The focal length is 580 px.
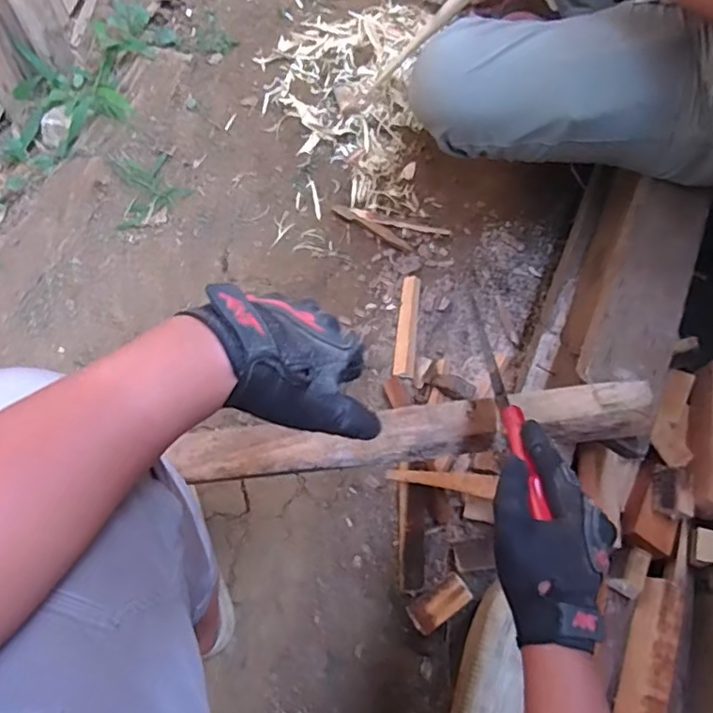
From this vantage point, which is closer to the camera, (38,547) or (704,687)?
(38,547)

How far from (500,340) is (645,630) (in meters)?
0.453

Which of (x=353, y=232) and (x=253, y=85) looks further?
(x=253, y=85)

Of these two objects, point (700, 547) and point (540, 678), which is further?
point (700, 547)

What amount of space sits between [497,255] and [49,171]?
82.2cm

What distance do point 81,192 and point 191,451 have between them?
23.39 inches

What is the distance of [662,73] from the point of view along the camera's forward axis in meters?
0.714

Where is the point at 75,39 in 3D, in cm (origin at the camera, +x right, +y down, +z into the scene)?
(-57.4, -64.7, 119.4)

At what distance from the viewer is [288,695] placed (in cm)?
76.5

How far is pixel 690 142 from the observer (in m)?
0.747

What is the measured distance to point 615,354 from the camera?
0.712 meters

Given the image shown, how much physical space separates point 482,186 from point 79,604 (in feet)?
3.028

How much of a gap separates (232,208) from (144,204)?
6.27 inches

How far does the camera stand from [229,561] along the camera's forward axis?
2.670 feet

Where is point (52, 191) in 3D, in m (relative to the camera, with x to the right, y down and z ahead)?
(-0.535, -0.289, 1.027)

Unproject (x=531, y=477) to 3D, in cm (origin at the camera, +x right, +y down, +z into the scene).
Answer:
(14.9, 10.4, 49.9)

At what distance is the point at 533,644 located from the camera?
1.426 ft

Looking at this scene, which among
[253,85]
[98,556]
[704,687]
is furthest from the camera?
[253,85]

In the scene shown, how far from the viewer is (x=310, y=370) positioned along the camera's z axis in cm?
34.7

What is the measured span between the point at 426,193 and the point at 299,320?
747mm

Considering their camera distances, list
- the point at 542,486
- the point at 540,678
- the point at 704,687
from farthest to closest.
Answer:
1. the point at 704,687
2. the point at 542,486
3. the point at 540,678

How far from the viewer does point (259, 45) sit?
1165 millimetres

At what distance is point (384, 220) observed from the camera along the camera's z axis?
1.036m
